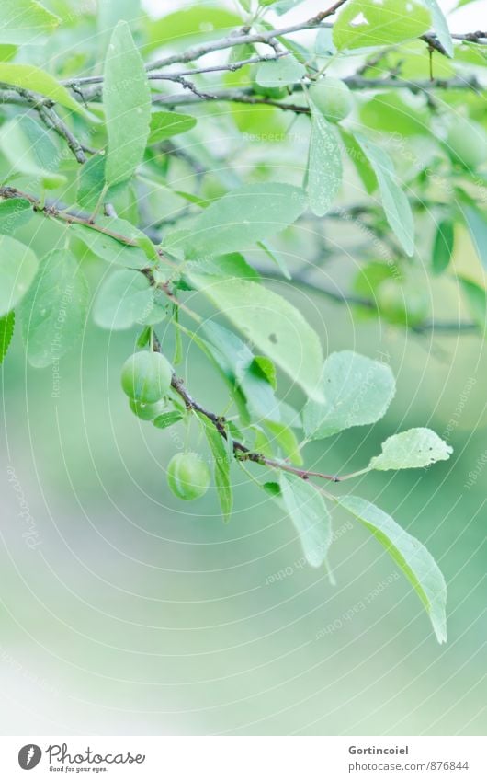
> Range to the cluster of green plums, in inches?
About 16.9 in.
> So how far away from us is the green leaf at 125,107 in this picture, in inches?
About 15.9 in.
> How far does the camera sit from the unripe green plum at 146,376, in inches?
About 16.1 in.
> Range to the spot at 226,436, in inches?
About 16.9 in.
